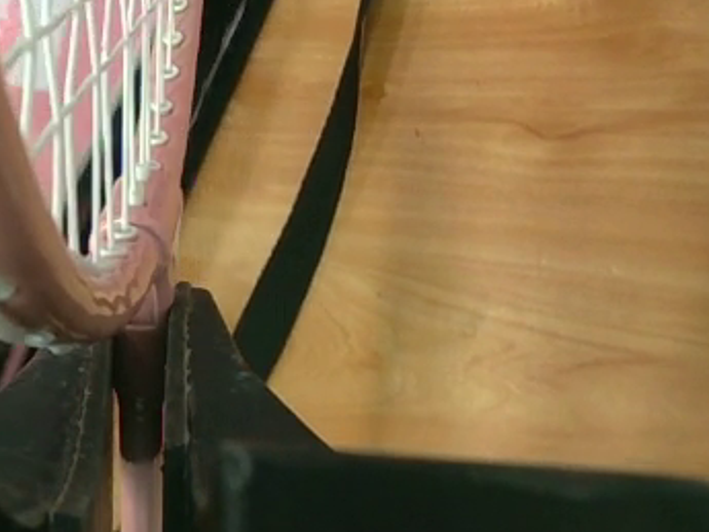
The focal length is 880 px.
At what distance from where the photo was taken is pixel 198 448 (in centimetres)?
7.9

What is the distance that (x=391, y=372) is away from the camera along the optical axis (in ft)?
0.991

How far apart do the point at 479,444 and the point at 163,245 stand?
0.602 ft

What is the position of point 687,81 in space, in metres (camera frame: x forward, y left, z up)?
(0.265, -0.088, 0.051)

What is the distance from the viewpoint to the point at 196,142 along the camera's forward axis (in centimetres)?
33.3

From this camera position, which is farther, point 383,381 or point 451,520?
point 383,381

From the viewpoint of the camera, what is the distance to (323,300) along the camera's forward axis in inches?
12.31

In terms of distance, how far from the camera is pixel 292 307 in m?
0.318

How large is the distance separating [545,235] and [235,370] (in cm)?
19.3

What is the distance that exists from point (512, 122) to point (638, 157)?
0.036m

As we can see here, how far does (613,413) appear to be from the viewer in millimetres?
273

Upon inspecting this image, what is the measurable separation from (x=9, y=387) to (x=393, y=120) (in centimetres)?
22.5

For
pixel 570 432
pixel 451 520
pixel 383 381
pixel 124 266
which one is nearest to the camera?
pixel 451 520

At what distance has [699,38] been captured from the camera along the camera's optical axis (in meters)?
0.264

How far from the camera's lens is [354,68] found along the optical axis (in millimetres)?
309

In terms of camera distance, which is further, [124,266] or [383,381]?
[383,381]

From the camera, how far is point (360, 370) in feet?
1.007

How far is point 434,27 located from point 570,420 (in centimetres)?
12.7

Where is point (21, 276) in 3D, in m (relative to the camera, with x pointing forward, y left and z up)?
(0.073, 0.029, -0.001)

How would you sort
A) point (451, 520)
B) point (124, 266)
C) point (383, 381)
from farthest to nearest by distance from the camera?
1. point (383, 381)
2. point (124, 266)
3. point (451, 520)

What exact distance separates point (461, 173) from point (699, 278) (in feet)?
0.234

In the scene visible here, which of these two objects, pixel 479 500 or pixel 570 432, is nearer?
pixel 479 500

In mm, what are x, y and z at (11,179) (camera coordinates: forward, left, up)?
(63, 26, 6)
